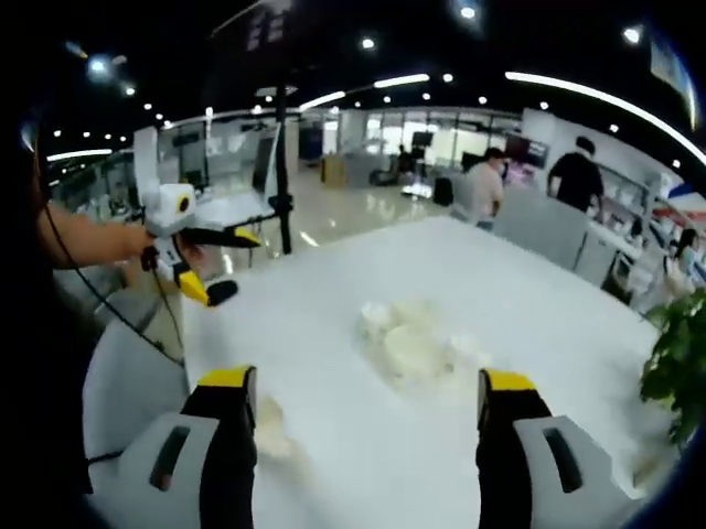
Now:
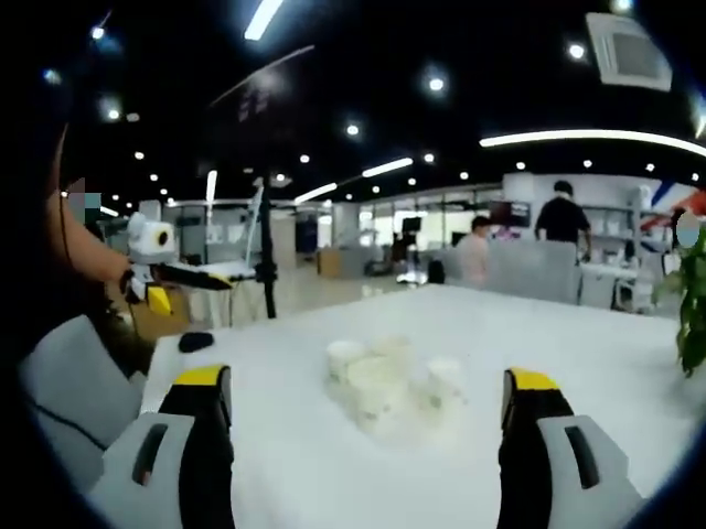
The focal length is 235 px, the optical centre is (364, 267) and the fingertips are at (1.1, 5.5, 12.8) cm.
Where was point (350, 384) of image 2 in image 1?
[385, 348]
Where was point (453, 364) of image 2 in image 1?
[469, 337]
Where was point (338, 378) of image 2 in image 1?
[369, 337]
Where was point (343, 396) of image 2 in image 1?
[374, 354]
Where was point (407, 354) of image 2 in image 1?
[431, 319]
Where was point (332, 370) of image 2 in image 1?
[366, 332]
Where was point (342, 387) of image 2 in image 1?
[373, 346]
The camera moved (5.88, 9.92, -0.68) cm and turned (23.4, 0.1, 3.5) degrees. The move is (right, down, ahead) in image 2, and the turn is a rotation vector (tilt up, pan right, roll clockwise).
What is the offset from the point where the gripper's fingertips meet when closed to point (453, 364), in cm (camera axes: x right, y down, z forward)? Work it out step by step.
Same point in image 1: (469, 337)
Lens distortion: noticeable, but triangulation still works here
Corrected for the turn = (469, 337) rotated by (-23.4, -0.1, -3.5) degrees = (502, 455)
Disparity in y = 455 − 364 = 91 px
Pixels from centre = 455 − 267 = 188 px
Depth = (focal length × move down − pixels from centre × move ahead) / disparity = (235 × 9.92 − 188 × (-0.68)) / 91 = (2331.2 − (-127.84)) / 91 = 2459.04 / 91 = 27.0 cm
Right of the camera ≈ 11.6 cm
Down from the camera ≈ 12.5 cm
Offset = (right, down, depth) − fingertips = (11.6, 12.5, 27.0) − (1.1, 5.5, 12.8) = (10.5, 7.0, 14.2) cm
Would the fingertips close on that exact spot? no
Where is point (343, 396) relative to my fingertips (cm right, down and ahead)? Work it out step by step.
Same point in image 1: (374, 354)
Lens distortion: too large to triangulate
Depth by eye ≈ 32.2 cm
Right of the camera ≈ -3.3 cm
Down from the camera ≈ 19.8 cm
Offset = (right, down, depth) − fingertips = (-3.3, 19.8, 32.2) − (1.1, 5.5, 12.8) = (-4.4, 14.3, 19.4) cm
Would the fingertips close on that exact spot? no
